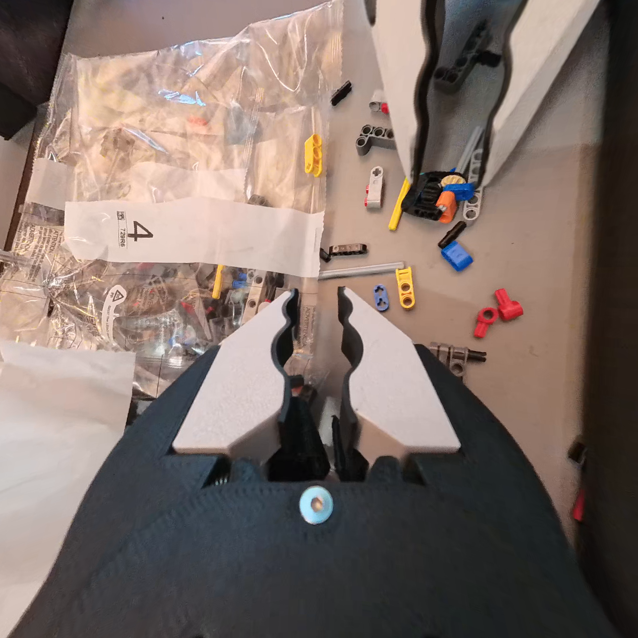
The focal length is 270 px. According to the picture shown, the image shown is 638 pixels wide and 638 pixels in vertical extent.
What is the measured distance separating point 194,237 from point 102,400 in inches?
3.95

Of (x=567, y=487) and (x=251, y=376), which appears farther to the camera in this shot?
(x=567, y=487)

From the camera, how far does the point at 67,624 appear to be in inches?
1.46

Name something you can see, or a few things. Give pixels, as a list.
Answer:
- clear parts bag [165, 172]

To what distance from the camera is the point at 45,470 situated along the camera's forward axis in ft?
0.285

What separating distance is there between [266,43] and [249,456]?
24.2 cm

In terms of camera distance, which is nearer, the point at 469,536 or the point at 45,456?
the point at 469,536

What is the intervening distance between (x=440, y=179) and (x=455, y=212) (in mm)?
19

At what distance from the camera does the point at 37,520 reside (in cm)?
7.9

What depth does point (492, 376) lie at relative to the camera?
0.133 meters

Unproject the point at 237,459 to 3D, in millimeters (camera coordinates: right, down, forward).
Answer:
(-18, 32, 60)

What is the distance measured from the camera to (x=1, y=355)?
91mm

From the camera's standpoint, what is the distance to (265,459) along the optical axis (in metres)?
0.074

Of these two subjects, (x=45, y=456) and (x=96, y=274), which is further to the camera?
(x=96, y=274)

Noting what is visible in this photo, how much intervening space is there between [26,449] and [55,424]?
1.0 centimetres

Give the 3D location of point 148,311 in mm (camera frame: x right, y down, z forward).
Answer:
(-106, -4, 167)

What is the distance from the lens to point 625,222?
112 millimetres

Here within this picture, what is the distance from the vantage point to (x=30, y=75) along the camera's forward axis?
0.982 feet
